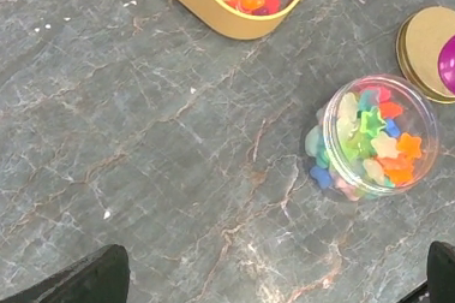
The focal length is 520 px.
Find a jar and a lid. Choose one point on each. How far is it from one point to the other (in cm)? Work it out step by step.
Jar: at (373, 135), depth ≈ 35.6 cm
Lid: at (433, 23), depth ≈ 44.2 cm
Gap in the image plane ≈ 12.4 cm
Depth gap = 44.2 − 35.6 = 8.6 cm
Straight-line distance = √(gap in the image plane² + depth gap²) = √(12.4² + 8.6²) = 15.1 cm
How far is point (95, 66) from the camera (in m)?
0.350
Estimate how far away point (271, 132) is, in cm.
38.6
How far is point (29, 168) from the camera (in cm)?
32.6
